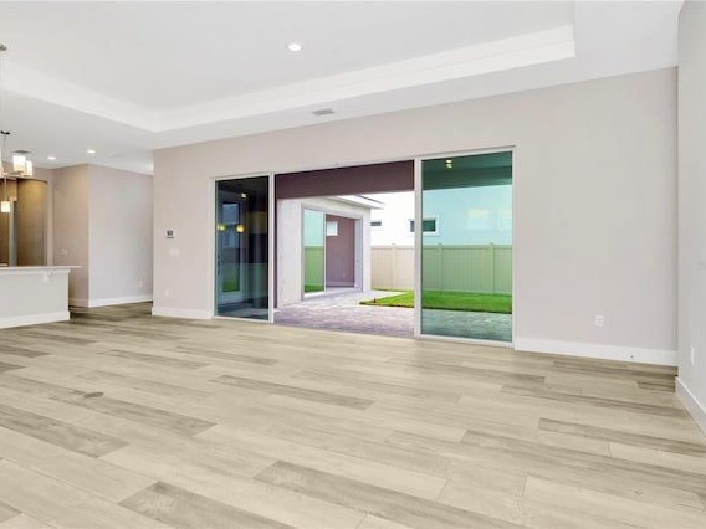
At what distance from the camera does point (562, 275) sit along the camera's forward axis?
4.85 m

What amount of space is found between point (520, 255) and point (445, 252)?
2.95 ft

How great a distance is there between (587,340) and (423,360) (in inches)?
72.2

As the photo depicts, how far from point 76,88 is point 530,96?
5.73 metres

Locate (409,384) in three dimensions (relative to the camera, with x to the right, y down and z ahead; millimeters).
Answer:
(471, 1003, 3634)

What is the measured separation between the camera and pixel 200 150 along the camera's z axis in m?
7.35

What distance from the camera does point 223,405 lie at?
3.07 meters

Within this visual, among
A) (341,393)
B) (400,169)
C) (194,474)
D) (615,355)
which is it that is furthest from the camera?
(400,169)

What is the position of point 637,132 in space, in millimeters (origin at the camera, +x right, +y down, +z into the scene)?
(2925, -1365, 4526)

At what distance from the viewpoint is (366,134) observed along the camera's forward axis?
19.5 feet

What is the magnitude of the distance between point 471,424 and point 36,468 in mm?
2413

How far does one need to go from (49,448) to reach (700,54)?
4.69m

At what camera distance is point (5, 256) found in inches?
387

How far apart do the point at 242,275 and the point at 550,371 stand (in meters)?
4.97

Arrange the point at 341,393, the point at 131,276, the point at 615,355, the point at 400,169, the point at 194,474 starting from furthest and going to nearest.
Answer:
the point at 131,276 → the point at 400,169 → the point at 615,355 → the point at 341,393 → the point at 194,474

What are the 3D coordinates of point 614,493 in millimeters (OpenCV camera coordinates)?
(1168, 1024, 1960)

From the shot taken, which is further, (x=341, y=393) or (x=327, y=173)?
(x=327, y=173)

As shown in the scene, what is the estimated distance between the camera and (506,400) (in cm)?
323

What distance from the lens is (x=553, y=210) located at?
489cm

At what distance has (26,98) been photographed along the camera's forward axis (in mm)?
5243

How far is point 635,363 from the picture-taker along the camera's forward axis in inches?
175

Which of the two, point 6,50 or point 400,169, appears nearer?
point 6,50

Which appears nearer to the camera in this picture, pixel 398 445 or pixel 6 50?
pixel 398 445
